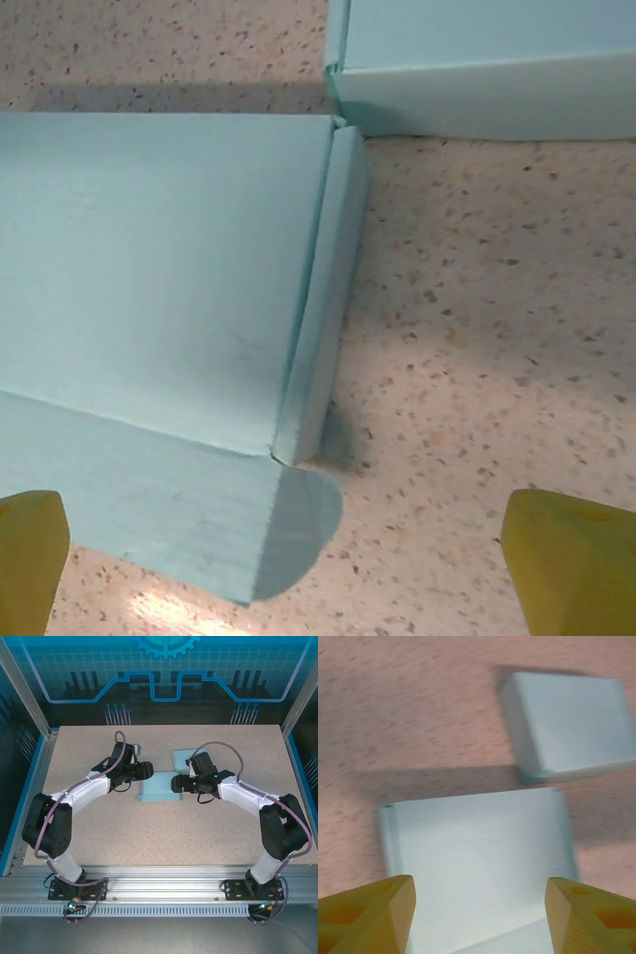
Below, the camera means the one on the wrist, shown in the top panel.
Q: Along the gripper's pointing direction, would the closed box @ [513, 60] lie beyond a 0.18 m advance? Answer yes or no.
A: No.
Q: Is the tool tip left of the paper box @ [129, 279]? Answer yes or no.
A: No.
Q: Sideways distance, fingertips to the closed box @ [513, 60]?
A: My estimate is 6.2 cm to the right.
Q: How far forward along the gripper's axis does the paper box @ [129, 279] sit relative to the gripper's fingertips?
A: Roughly 8.9 cm ahead of the tips.
